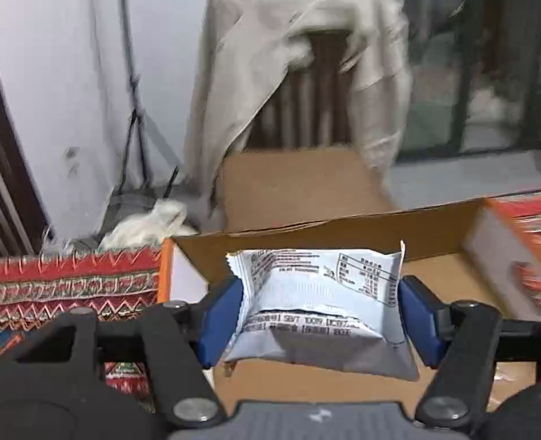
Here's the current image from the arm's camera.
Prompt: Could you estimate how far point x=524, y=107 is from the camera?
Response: ~2.092 metres

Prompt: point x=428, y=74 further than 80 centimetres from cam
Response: Yes

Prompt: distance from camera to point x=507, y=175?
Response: ~1.957 metres

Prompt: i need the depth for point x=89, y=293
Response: ~0.421 metres

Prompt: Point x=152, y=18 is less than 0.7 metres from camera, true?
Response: No

